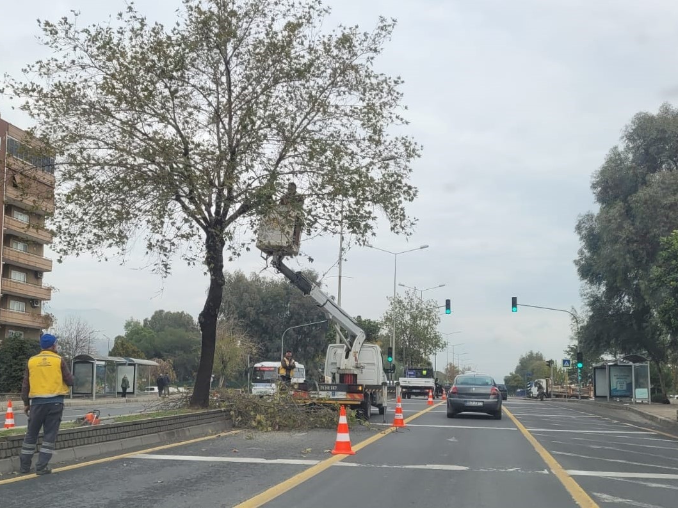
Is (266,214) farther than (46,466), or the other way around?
(266,214)

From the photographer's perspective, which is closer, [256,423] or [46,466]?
[46,466]

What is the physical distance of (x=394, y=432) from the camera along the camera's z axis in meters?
17.1

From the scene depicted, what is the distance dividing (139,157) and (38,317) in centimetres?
4852

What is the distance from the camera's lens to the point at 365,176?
1660cm

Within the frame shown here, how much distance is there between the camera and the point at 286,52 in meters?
16.2

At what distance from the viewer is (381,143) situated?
17.3 meters

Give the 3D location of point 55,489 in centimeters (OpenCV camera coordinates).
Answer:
(-315, 261, 825)

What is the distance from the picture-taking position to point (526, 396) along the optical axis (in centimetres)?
7784

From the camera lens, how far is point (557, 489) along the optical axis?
878 centimetres

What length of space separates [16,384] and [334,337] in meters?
33.5

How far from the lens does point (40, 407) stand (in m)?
9.53

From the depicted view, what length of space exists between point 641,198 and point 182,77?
2498 centimetres

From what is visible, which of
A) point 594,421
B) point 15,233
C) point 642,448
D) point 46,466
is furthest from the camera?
point 15,233

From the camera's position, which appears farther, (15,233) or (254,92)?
(15,233)

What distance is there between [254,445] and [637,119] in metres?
30.9

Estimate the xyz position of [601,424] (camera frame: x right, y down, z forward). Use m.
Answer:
(8.32, 5.41, 23.23)

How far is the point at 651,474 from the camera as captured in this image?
33.9ft

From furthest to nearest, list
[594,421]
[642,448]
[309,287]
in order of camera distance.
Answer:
[594,421] > [309,287] > [642,448]

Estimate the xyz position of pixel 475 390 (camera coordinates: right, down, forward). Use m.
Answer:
(4.27, 4.28, 23.00)

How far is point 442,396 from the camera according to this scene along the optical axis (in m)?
57.6

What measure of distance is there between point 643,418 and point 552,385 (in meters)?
42.0

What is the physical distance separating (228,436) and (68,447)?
4742 mm
